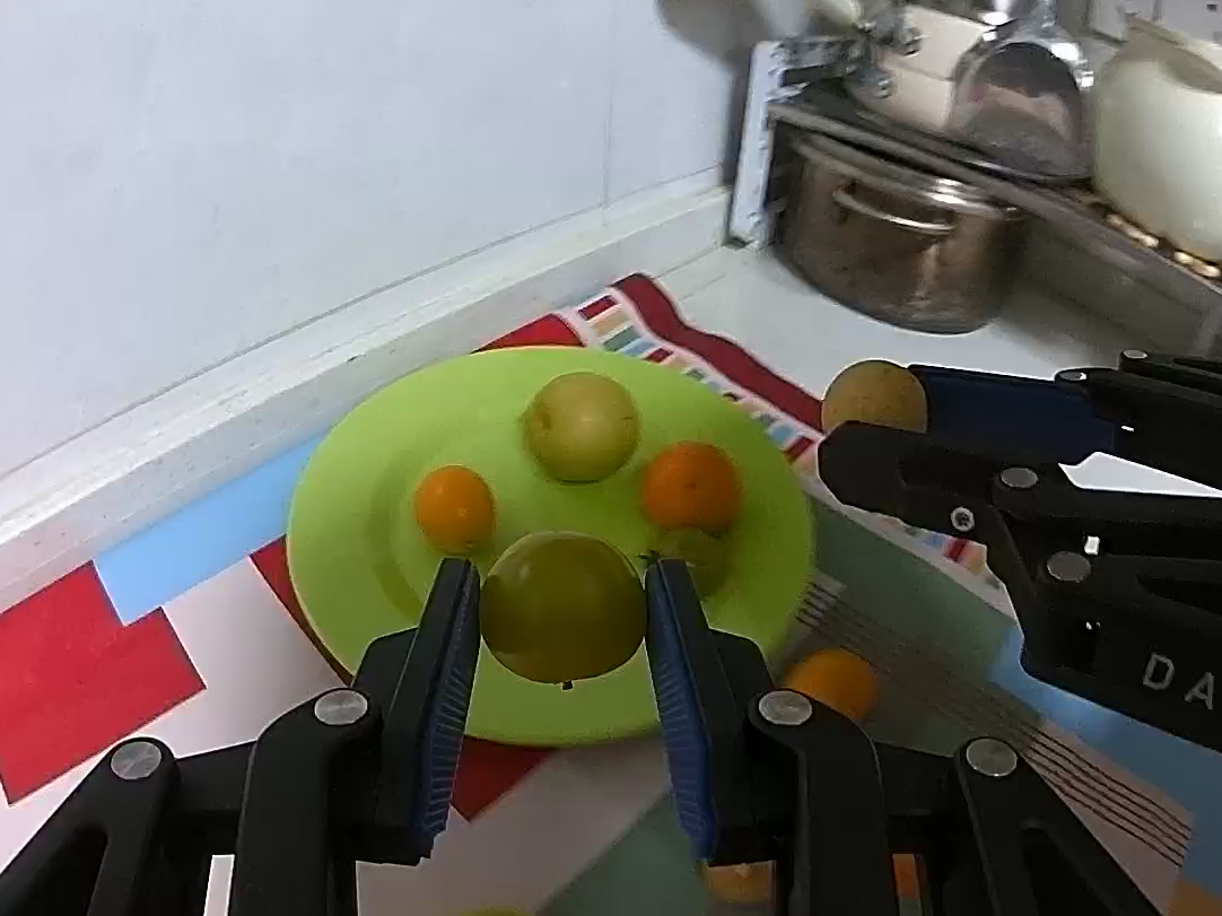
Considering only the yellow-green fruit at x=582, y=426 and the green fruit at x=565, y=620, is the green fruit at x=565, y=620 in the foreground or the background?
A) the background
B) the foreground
B) the foreground
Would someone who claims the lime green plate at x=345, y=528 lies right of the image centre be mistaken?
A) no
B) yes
B) yes
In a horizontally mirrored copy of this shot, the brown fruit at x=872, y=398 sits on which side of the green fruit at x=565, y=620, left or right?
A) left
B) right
A) left
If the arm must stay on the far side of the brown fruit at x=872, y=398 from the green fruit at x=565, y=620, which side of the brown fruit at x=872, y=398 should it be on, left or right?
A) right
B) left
A) right
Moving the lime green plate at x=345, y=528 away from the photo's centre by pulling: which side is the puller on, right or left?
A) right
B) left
B) left
